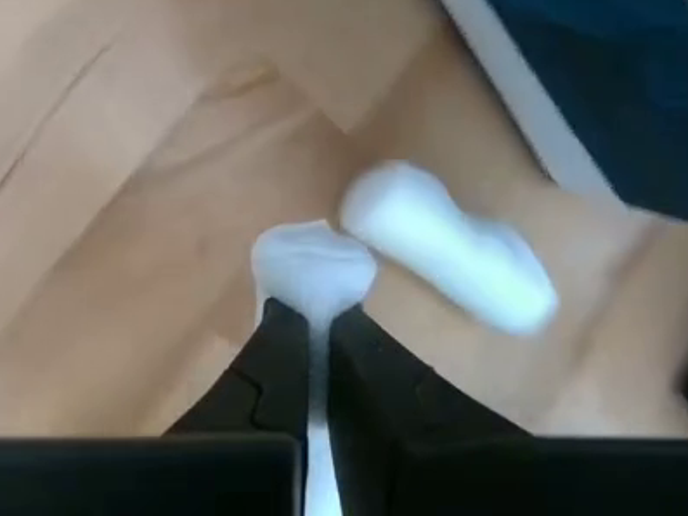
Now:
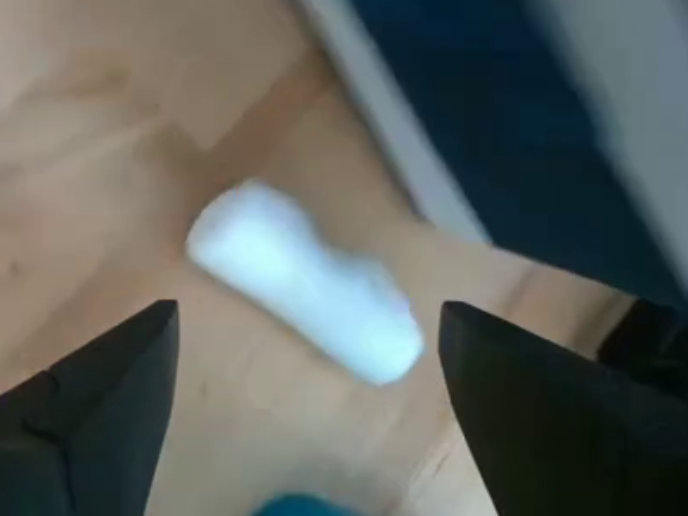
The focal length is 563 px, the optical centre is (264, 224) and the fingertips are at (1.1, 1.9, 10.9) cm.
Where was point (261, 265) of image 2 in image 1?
[410, 233]
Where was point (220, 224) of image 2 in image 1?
[373, 200]
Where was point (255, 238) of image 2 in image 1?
[405, 210]
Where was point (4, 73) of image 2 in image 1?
[177, 83]
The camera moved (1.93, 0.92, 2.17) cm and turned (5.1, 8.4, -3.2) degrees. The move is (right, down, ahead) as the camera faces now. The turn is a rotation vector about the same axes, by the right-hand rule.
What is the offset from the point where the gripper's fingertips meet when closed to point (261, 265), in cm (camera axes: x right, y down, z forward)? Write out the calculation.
In image 1: (410, 233)
Lens distortion: small
Corrected for the turn = (410, 233) rotated by (-5.1, -8.4, 3.2) degrees = (323, 288)
Disparity in x = 323 - 261 = 62 px
Pixels from centre = 323 - 264 = 59 px
Depth = (focal length × move right - pixels from centre × move ahead) / disparity = (563 × 1.93 - 59 × 2.17) / 62 = (1086.59 - 128.03) / 62 = 958.56 / 62 = 15.5 cm
Right of the camera = (x - centre x) × depth / focal length = (261 - 264) × 15.5 / 563 = -0.1 cm
Down from the camera = (y - centre y) × depth / focal length = (265 - 224) × 15.5 / 563 = 1.1 cm
Offset = (right, down, depth) - fingertips = (-0.1, 1.1, 15.5) - (1.1, 1.9, 10.9) = (-1.2, -0.8, 4.6) cm
Between the fingers? no
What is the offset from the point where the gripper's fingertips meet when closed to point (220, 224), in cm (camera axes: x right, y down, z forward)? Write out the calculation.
In image 1: (373, 200)
Lens distortion: small
Corrected for the turn = (373, 200) rotated by (-5.1, -8.4, 3.2) degrees = (289, 254)
Disparity in x = 289 - 220 = 69 px
Pixels from centre = 289 - 264 = 25 px
Depth = (focal length × move right - pixels from centre × move ahead) / disparity = (563 × 1.93 - 25 × 2.17) / 69 = (1086.59 - 54.25) / 69 = 1032.34 / 69 = 15.0 cm
Right of the camera = (x - centre x) × depth / focal length = (220 - 264) × 15.0 / 563 = -1.2 cm
Down from the camera = (y - centre y) × depth / focal length = (224 - 224) × 15.0 / 563 = 0.0 cm
Offset = (right, down, depth) - fingertips = (-1.2, 0.0, 15.0) - (1.1, 1.9, 10.9) = (-2.3, -1.9, 4.1) cm
Between the fingers? no
